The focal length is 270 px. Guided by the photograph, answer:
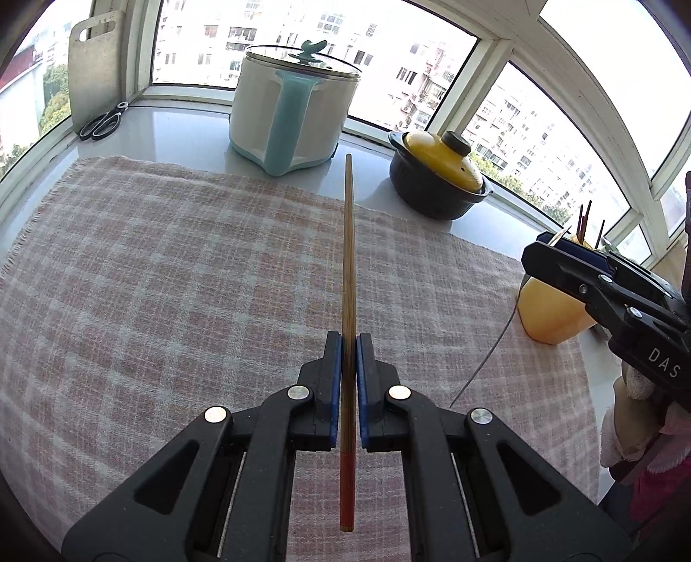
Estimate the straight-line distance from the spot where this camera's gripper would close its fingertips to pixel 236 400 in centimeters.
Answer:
10.6

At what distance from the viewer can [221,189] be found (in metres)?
0.28

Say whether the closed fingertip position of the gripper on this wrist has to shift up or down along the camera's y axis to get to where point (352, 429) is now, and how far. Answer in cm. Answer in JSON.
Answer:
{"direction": "down", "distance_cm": 3.5}

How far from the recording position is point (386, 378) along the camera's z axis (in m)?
0.09

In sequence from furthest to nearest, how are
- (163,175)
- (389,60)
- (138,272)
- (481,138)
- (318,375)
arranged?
1. (481,138)
2. (389,60)
3. (163,175)
4. (138,272)
5. (318,375)

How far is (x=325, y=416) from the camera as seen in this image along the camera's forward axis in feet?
0.24

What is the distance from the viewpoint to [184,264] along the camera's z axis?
0.21m

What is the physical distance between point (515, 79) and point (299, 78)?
473mm

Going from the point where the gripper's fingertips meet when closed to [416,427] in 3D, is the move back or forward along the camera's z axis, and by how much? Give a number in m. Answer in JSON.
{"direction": "back", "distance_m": 0.068}

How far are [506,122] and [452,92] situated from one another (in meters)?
0.16

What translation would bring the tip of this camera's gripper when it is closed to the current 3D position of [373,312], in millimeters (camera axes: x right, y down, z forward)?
(27, 3, 127)

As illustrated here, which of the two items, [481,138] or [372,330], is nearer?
[372,330]

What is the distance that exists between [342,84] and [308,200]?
0.15m

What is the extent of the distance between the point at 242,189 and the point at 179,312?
16.8 centimetres

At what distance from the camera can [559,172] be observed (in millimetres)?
531

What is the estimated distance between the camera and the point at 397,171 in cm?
38.2

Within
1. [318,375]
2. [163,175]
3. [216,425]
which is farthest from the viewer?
[163,175]

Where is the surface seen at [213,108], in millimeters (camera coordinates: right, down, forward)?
(-257, -316, 394)

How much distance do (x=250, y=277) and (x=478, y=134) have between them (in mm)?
564

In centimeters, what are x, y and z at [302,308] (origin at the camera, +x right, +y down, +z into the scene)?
(-3.9, 3.1, 23.2)

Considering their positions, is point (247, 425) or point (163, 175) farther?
point (163, 175)

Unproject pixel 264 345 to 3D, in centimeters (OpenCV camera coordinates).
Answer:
(-6.6, 5.8, 20.1)

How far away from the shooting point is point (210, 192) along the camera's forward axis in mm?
269

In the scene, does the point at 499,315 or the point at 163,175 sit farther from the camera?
the point at 499,315

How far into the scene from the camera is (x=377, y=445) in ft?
0.22

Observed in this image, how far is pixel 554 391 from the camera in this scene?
0.28 meters

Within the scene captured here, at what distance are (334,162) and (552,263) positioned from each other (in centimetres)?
36.3
